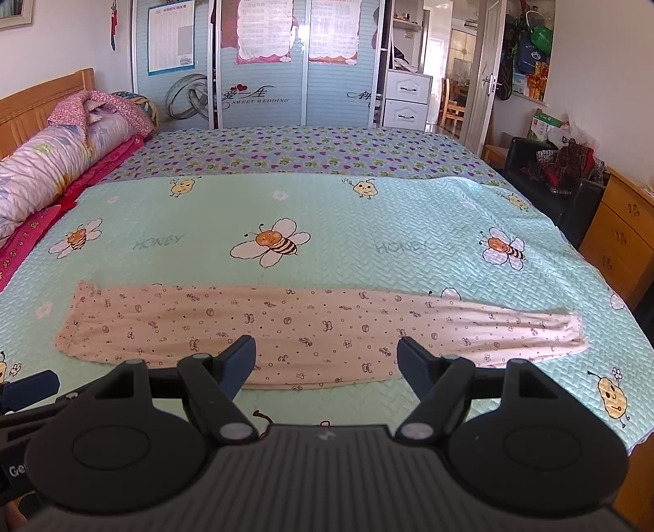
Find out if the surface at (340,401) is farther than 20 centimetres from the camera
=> Yes
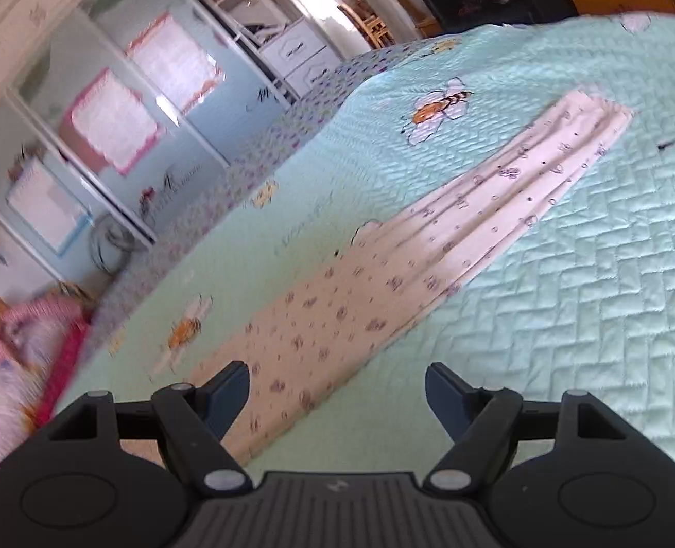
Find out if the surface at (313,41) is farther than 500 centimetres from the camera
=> No
